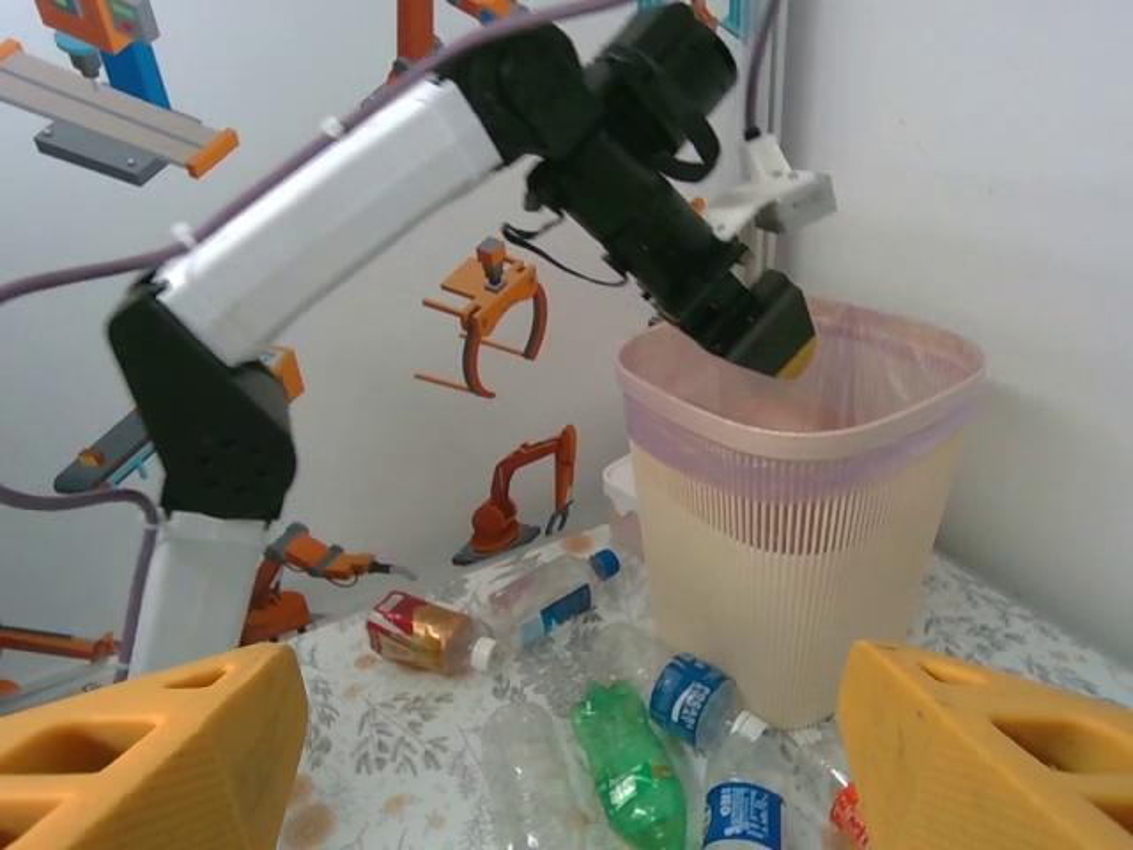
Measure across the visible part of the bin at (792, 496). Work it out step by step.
Physical size ≈ 24.9 cm
Edge pixels: (632, 458), (932, 549)
Size in pixels = √((932 − 632)² + (549 − 458)²) = 313 px
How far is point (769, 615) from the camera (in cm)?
53.0
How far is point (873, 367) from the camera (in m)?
0.635
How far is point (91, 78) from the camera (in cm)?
56.2
